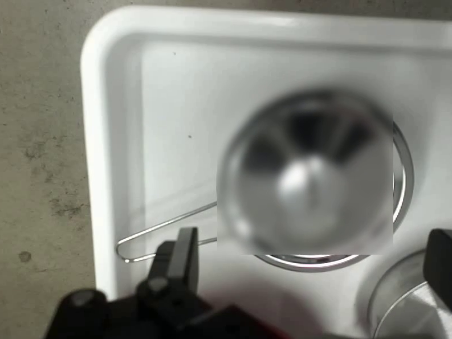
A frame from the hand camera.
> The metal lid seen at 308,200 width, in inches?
3.6 in
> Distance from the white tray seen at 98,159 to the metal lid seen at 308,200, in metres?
0.114 m
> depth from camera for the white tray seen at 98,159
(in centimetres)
22.4 cm
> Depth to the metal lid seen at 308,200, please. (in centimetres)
22.2 cm
